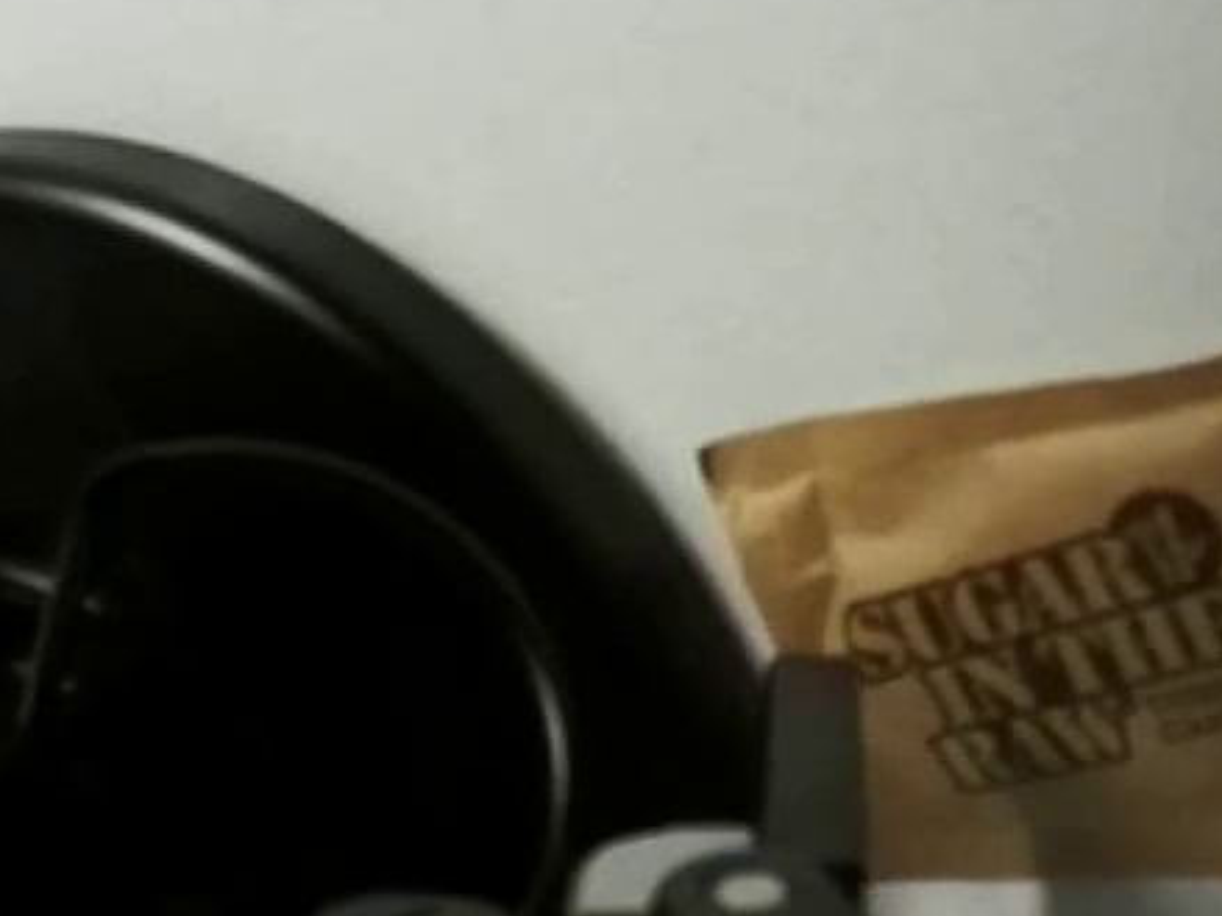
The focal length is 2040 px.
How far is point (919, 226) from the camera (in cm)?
17.1
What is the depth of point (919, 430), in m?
0.171
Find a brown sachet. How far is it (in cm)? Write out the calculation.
Pixel: (1106, 563)
Endpoints: (1064, 386), (1141, 876)
Apparent span = √((1141 − 1064)² + (876 − 386)²) = 496 px
Actual span ≈ 4.4 cm
Depth = focal length × actual span / apparent span = 2040 × 4.4 / 496 = 18.1 cm
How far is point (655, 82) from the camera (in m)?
0.175
